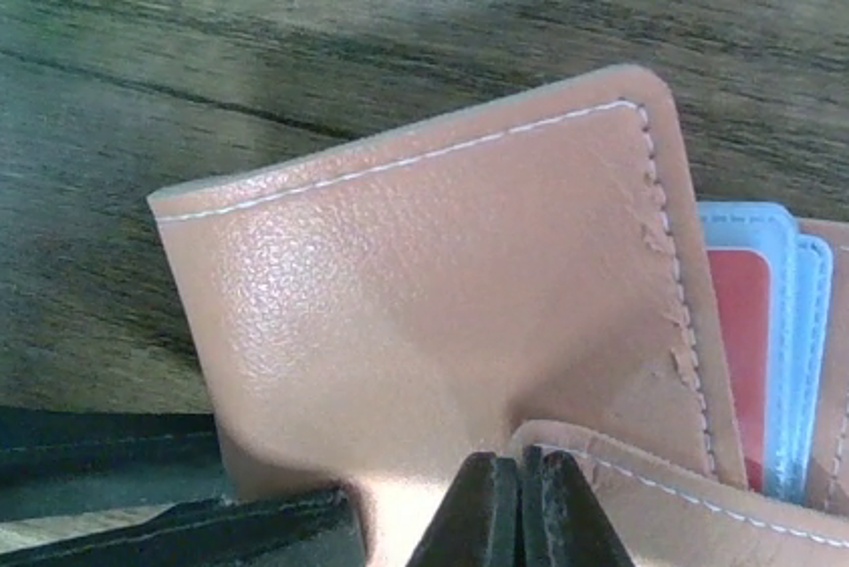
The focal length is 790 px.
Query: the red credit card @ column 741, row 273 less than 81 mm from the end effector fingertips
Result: Yes
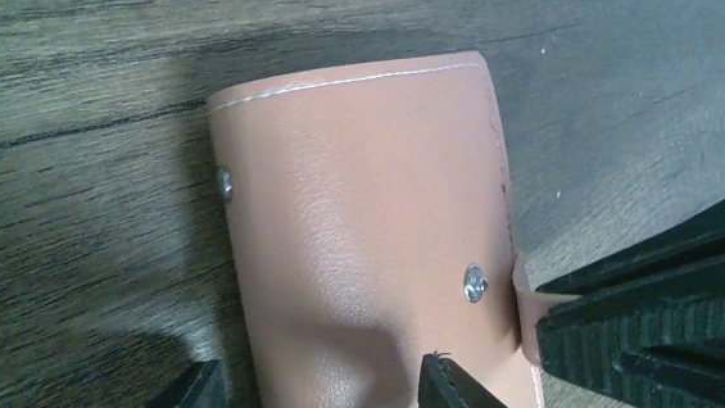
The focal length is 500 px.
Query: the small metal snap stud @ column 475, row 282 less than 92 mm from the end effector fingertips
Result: Yes
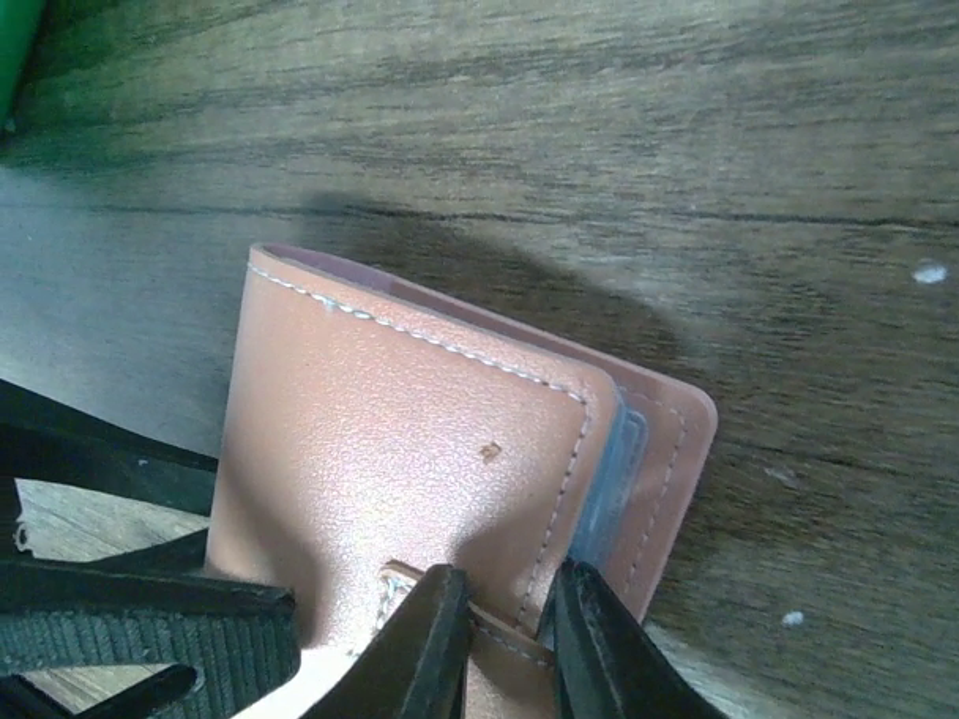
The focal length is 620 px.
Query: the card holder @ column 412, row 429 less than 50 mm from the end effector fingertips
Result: Yes
